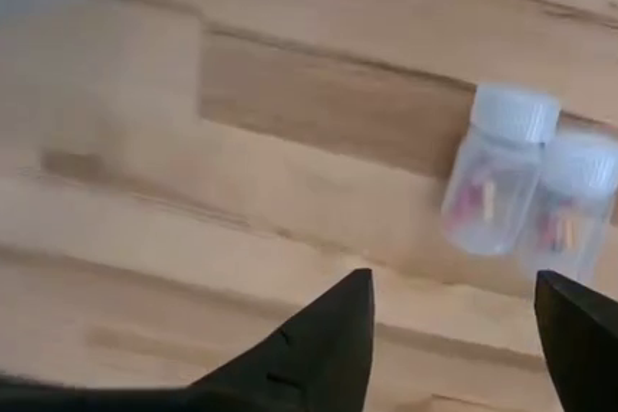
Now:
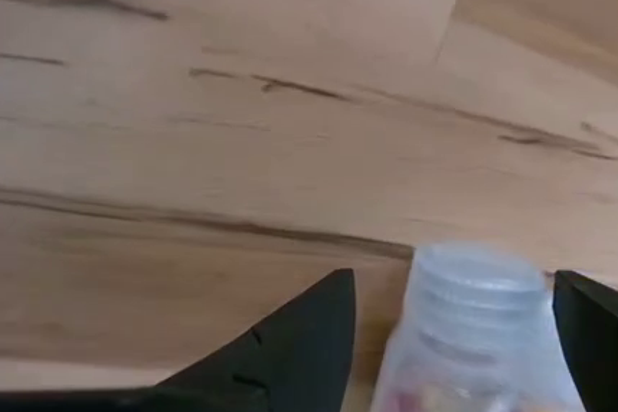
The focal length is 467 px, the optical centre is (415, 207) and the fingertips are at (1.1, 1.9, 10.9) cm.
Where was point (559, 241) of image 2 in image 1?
[586, 91]
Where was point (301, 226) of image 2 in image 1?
[409, 66]
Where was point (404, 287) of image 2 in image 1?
[471, 112]
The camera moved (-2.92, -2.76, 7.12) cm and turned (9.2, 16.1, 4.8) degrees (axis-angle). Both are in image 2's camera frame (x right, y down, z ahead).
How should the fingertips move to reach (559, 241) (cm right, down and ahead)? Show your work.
In image 1: (586, 91)
Lens distortion: small
Corrected for the turn = (586, 91) rotated by (-9.2, -16.1, -4.8) degrees = (439, 165)
Parallax in x = 439 - 559 = -120 px
Pixels from centre = 439 - 415 = 24 px
Depth = (focal length * move right - pixels from centre * move ahead) / parallax = (467 * (-2.92) - 24 * 7.12) / (-120) = (-1363.64 - 170.88) / (-120) = -1534.52 / (-120) = 12.8 cm
Right of the camera = (x - centre x) * depth / focal length = (559 - 415) * 12.8 / 467 = 3.9 cm
Down from the camera = (y - centre y) * depth / focal length = (241 - 207) * 12.8 / 467 = 0.9 cm
From the fingertips = (right, down, depth) - fingertips = (3.9, 0.9, 12.8) - (1.1, 1.9, 10.9) = (2.8, -1.0, 1.9) cm
Is that point where the fingertips would close? no
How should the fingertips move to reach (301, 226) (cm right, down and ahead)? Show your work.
In image 1: (409, 66)
Lens distortion: small
Corrected for the turn = (409, 66) rotated by (-9.2, -16.1, -4.8) degrees = (267, 147)
Parallax in y = 147 - 226 = -79 px
Pixels from centre = 147 - 207 = -60 px
Depth = (focal length * move down - pixels from centre * move ahead) / parallax = (467 * (-2.76) - (-60) * 7.12) / (-79) = (-1288.92 - (-427.2)) / (-79) = -861.72 / (-79) = 10.9 cm
Right of the camera = (x - centre x) * depth / focal length = (301 - 415) * 10.9 / 467 = -2.7 cm
Down from the camera = (y - centre y) * depth / focal length = (226 - 207) * 10.9 / 467 = 0.4 cm
From the fingertips = (right, down, depth) - fingertips = (-2.7, 0.4, 10.9) - (1.1, 1.9, 10.9) = (-3.8, -1.5, 0.0) cm
Is that point where the fingertips would close? maybe
